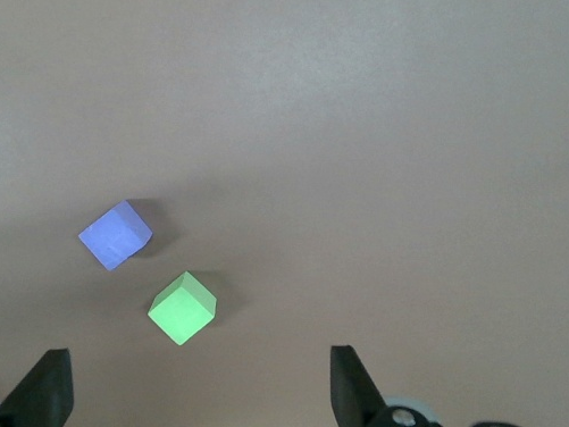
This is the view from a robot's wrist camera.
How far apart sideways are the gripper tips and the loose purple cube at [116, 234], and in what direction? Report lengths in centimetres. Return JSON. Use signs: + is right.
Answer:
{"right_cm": -12.7}
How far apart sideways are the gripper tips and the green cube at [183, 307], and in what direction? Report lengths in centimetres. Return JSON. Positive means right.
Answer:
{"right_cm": -4.7}
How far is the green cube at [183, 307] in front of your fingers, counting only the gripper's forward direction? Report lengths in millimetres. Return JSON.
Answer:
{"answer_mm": 373}
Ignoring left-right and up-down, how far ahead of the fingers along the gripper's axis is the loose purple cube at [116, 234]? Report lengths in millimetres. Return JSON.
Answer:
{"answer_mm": 373}
